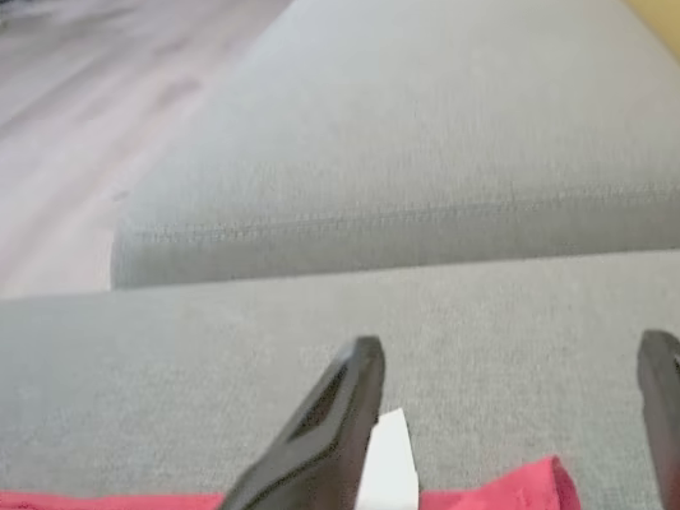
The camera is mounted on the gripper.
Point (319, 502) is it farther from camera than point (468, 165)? No
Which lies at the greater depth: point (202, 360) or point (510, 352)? point (202, 360)
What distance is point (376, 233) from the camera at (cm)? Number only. 49.3
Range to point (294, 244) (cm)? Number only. 50.8
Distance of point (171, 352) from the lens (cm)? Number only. 32.7
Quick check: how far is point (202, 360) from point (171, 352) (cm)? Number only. 2.0
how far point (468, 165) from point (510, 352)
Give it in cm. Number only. 25.5
